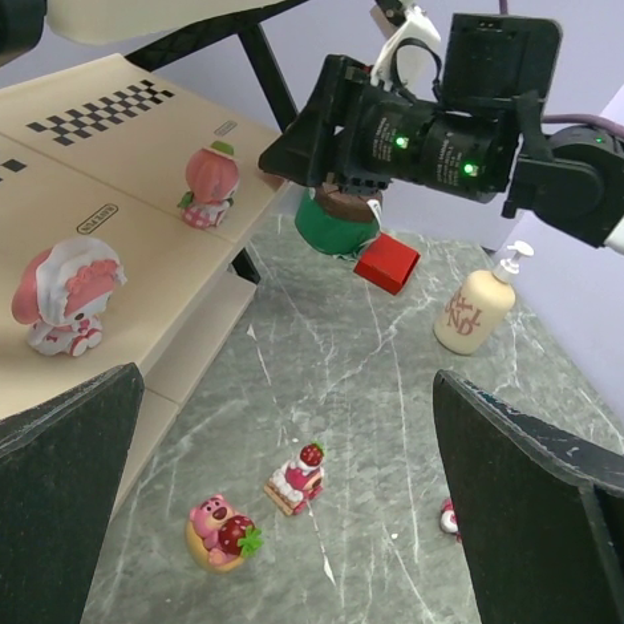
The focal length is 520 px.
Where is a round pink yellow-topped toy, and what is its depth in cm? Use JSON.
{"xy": [222, 538], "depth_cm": 42.5}
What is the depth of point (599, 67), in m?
0.870
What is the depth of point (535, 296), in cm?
105.9
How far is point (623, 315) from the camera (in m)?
0.892
